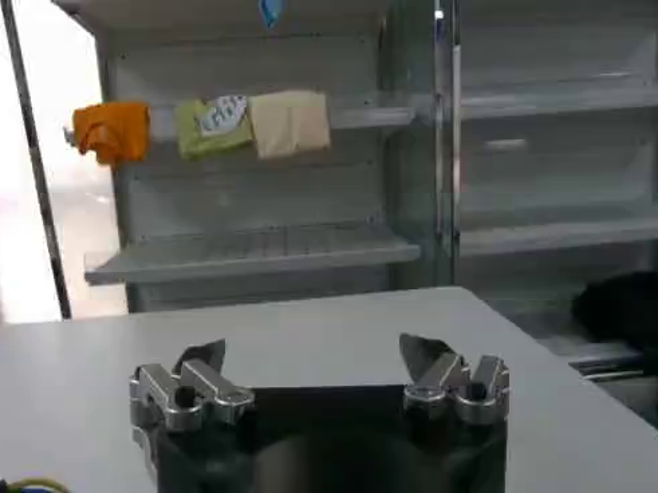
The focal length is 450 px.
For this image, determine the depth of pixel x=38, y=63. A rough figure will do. Around 1.6 m
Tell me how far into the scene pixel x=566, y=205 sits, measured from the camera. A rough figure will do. Around 1.7 m
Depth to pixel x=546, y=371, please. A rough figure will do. Around 0.4 m
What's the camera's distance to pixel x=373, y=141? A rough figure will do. Around 1.5 m
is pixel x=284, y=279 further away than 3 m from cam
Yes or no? No
